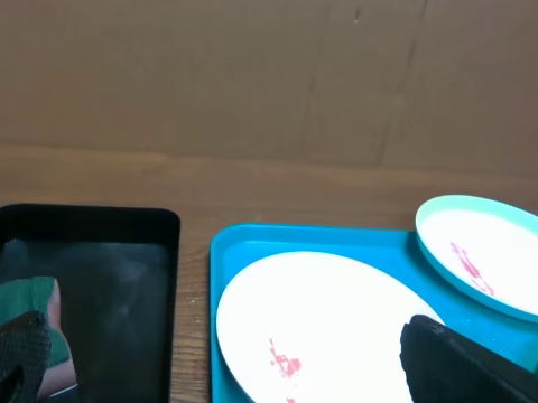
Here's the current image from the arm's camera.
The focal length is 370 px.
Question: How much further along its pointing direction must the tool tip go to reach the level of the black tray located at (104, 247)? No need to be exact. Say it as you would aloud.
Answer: Twenty-five centimetres.

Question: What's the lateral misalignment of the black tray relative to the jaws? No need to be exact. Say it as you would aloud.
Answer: Left by thirteen centimetres.

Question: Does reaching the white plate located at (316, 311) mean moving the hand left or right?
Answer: Right.

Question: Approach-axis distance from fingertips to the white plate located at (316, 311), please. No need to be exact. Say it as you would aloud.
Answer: Seventeen centimetres.

